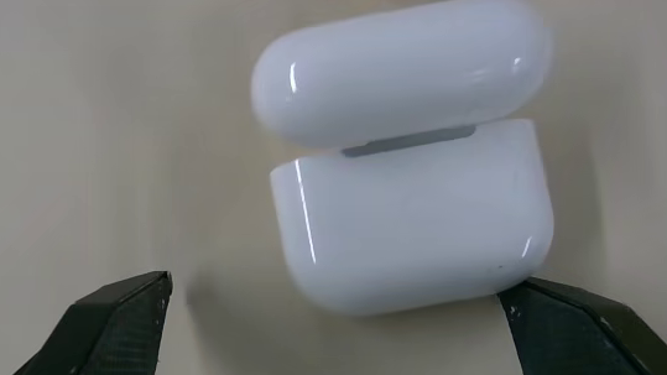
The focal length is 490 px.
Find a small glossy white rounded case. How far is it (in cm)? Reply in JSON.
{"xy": [420, 217], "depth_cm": 8.5}
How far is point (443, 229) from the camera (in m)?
0.084
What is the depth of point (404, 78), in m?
0.074
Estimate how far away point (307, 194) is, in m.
0.087
